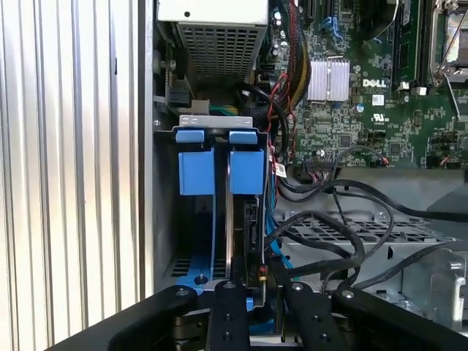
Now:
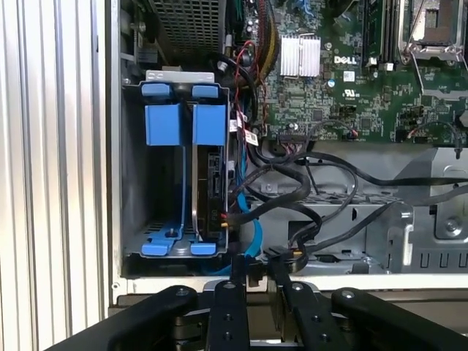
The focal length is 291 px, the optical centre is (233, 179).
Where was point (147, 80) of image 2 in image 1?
[181, 125]
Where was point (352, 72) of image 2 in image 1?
[382, 96]
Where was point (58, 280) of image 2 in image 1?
[76, 311]
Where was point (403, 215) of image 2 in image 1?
[452, 266]
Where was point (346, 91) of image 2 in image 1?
[375, 115]
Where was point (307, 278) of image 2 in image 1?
hidden
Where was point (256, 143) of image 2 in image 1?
[284, 175]
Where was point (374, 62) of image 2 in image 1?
[407, 87]
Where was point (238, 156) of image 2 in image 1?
[269, 193]
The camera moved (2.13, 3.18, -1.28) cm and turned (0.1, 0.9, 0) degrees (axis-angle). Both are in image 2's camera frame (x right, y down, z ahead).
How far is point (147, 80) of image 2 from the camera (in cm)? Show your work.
Match in image 1: (181, 125)
Lens distortion: small
With the camera's turn undone = (181, 125) rotated by (-0.1, -0.9, 0) degrees = (176, 125)
Shift in y = 125 − 80 = 45 px
Pixels from centre = 125 − 179 = -54 px
Depth = (focal length × move down − pixels from centre × move ahead) / shift = (291 × 3.18 − (-54) × (-1.28)) / 45 = (925.38 − 69.12) / 45 = 856.26 / 45 = 19.0 cm
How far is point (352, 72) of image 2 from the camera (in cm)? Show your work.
Match in image 1: (382, 96)
Lens distortion: small
With the camera's turn undone = (382, 96) rotated by (-0.1, -0.9, 0) degrees = (376, 97)
Shift in y = 97 − 72 = 25 px
Pixels from centre = 97 − 179 = -82 px
Depth = (focal length × move down − pixels from centre × move ahead) / shift = (291 × 3.18 − (-82) × (-1.28)) / 25 = (925.38 − 104.96) / 25 = 820.42 / 25 = 32.8 cm
